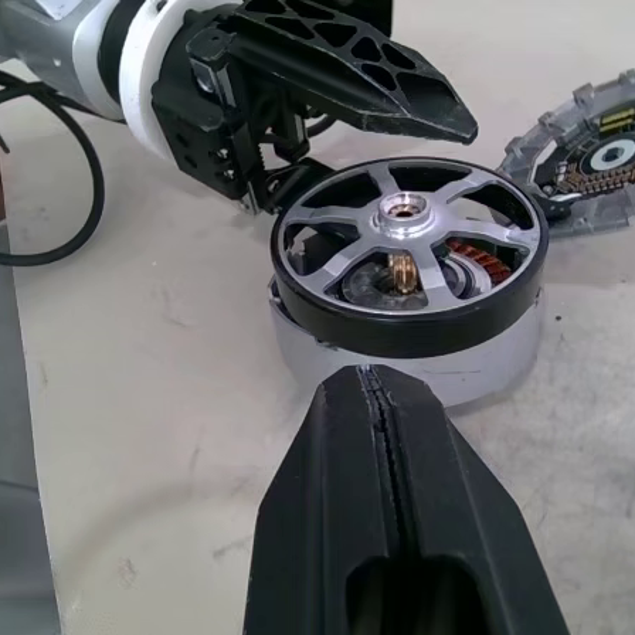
For the spoked rotor, the width is 8.1 cm.
Going straight from the spoked rotor to the grey motor housing covers 3.6 cm.
The spoked rotor has a depth from the camera of 16.7 cm.
